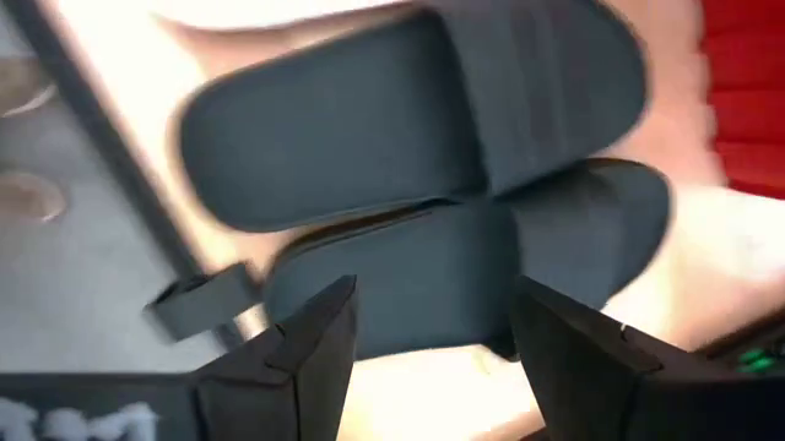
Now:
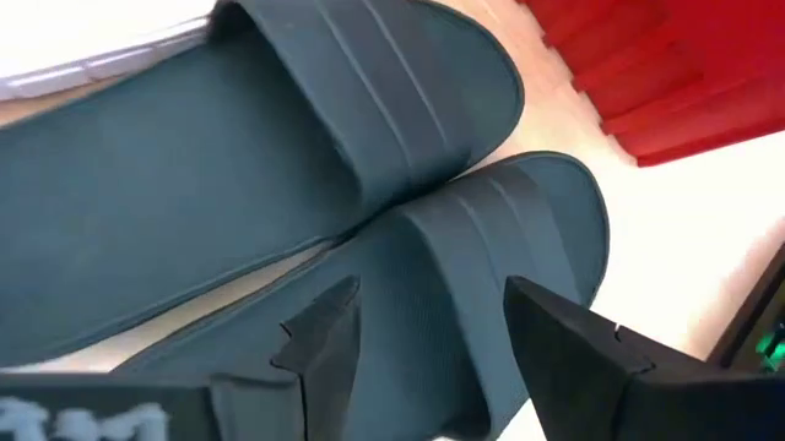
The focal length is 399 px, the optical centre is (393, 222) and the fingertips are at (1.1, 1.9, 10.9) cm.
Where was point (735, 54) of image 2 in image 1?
out of view
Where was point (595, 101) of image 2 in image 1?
[719, 117]
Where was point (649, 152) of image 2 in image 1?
[743, 179]
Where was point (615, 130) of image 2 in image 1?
[722, 149]
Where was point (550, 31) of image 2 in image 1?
[710, 39]
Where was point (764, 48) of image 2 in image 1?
out of view
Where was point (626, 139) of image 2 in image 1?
[728, 160]
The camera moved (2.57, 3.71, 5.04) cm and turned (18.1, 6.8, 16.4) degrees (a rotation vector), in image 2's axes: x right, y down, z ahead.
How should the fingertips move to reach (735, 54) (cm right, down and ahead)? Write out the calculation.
Same point in image 1: out of view, so can't triangulate
Depth ≈ 16.6 cm
Right of the camera ≈ 14.4 cm
Down from the camera ≈ -7.1 cm
Offset = (right, down, depth) - fingertips = (14.4, -7.1, 16.6) - (1.1, 1.9, 10.9) = (13.3, -9.0, 5.7) cm
Would closing now pinch that exact spot? no
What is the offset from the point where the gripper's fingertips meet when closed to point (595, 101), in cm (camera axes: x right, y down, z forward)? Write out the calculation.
Same point in image 1: (719, 117)
Lens distortion: small
Corrected for the turn = (719, 117) rotated by (-18.1, -6.8, -16.4) degrees = (612, 177)
Shift in y = 177 - 101 = 76 px
Pixels from centre = 177 - 222 = -45 px
Depth = (focal length × move down - pixels from centre × move ahead) / shift = (399 × 3.71 - (-45) × 5.04) / 76 = (1480.29 - (-226.8)) / 76 = 1707.09 / 76 = 22.5 cm
Right of the camera = (x - centre x) × depth / focal length = (595 - 393) × 22.5 / 399 = 11.4 cm
Down from the camera = (y - centre y) × depth / focal length = (101 - 222) × 22.5 / 399 = -6.8 cm
Offset = (right, down, depth) - fingertips = (11.4, -6.8, 22.5) - (1.1, 1.9, 10.9) = (10.3, -8.7, 11.6) cm
Would closing now pinch that exact spot? no
